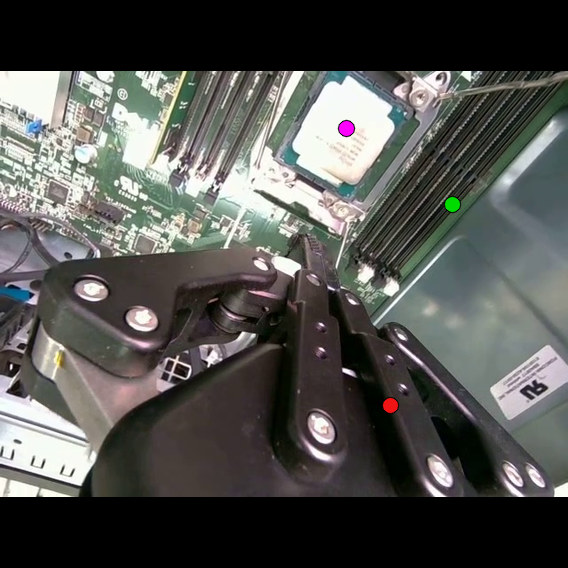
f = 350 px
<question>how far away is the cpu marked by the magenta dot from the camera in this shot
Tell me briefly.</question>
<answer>18.3 cm, roughly.</answer>
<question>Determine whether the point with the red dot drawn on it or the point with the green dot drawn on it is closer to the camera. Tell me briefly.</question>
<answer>The point with the red dot drawn on it is nearer.</answer>
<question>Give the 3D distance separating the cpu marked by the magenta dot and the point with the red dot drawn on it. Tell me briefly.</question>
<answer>15.0 cm or so.</answer>
